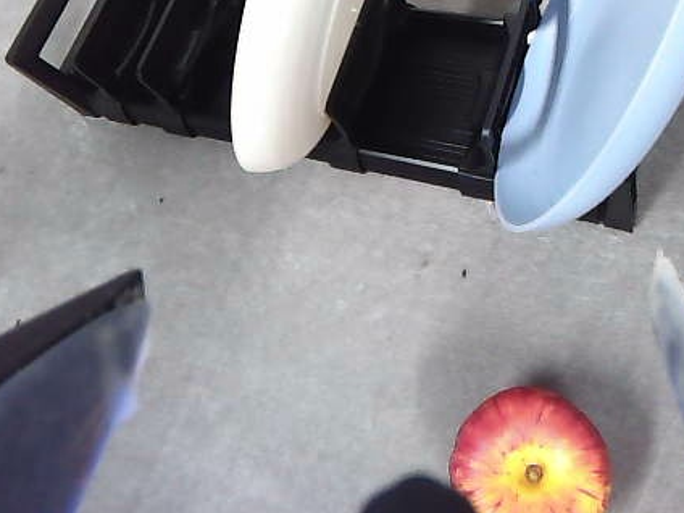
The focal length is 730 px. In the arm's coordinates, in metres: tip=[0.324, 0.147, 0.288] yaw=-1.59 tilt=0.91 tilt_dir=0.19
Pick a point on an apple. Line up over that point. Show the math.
Apple: at (529, 463)
Going straight down, the gripper lands at: (526, 443)
Error right in the picture ~ 0.000 m
Error up in the picture ~ -0.008 m
Picture right, in the arm's axes = (cos(yaw), sin(yaw)) = (cos(-1.59), sin(-1.59)) = (-0.019, -1.000)
Picture up, in the arm's axes = (-sin(yaw), cos(yaw)) = (1.000, -0.019)
Move = error right * picture right + error up * picture up = 0.000 * (-0.019, -1.000) + (-0.008) * (1.000, -0.019) = (-0.008, 0.000) m
Goal = tip + move = (0.324, 0.147) + (-0.008, 0.000) = (0.316, 0.147) m
Distance to move = sqrt((-0.008)**2 + 0.000**2) = 0.008 m
Already lined up (within 0.02 m)? 0.008 < 0.02, so yes
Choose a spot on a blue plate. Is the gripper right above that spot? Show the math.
Blue plate: at (623, 36)
Going straight down, the gripper lands at: (526, 443)
Error right in the picture ~ 0.064 m
Error up in the picture ~ 0.180 m
Picture right, in the arm's axes = (cos(yaw), sin(yaw)) = (cos(-1.59), sin(-1.59)) = (-0.019, -1.000)
Picture up, in the arm's axes = (-sin(yaw), cos(yaw)) = (1.000, -0.019)
Move = error right * picture right + error up * picture up = 0.064 * (-0.019, -1.000) + 0.180 * (1.000, -0.019) = (0.179, -0.067) m
Goal = tip + move = (0.324, 0.147) + (0.179, -0.067) = (0.503, 0.080) m
Distance to move = sqrt(0.179**2 + (-0.067)**2) = 0.191 m
Lined up (within 0.02 m)? 0.191 >= 0.02, so no
